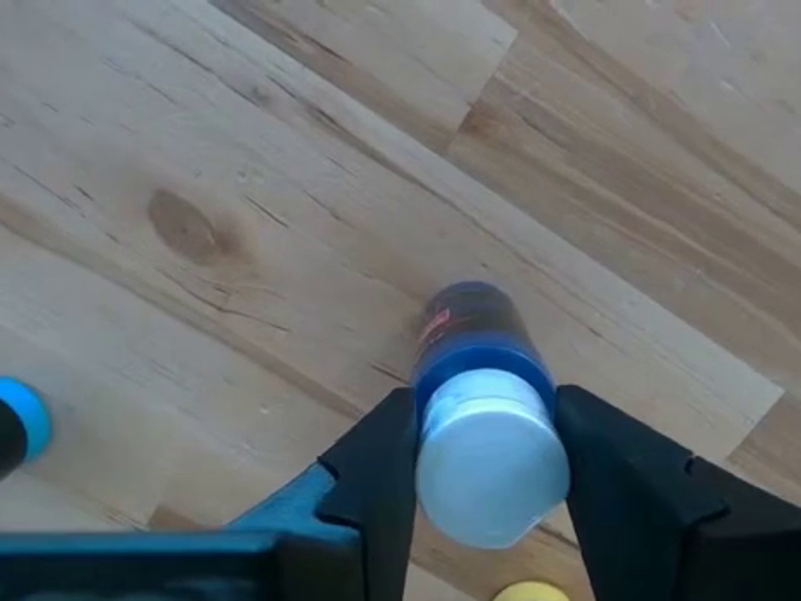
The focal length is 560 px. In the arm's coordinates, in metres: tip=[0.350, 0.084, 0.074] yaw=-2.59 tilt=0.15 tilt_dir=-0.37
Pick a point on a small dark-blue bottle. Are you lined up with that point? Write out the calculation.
Small dark-blue bottle: at (470, 328)
Spot straight below the gripper: (495, 406)
Error right in the image ≈ -0.006 m
Error up in the image ≈ 0.008 m
Image right, in the arm's axes = (cos(yaw), sin(yaw)) = (cos(-2.59), sin(-2.59)) = (-0.852, -0.524)
Image up, in the arm's axes = (-sin(yaw), cos(yaw)) = (0.524, -0.852)
Move = error right × image right + error up × image up = -0.006 × (-0.852, -0.524) + 0.008 × (0.524, -0.852) = (0.009, -0.004) m
Goal = tip + move = (0.350, 0.084) + (0.009, -0.004) = (0.359, 0.080) m
Length of the move = √(0.009² + (-0.004)²) = 0.010 m
Lined up (within 0.02 m)? 0.010 < 0.02, so yes
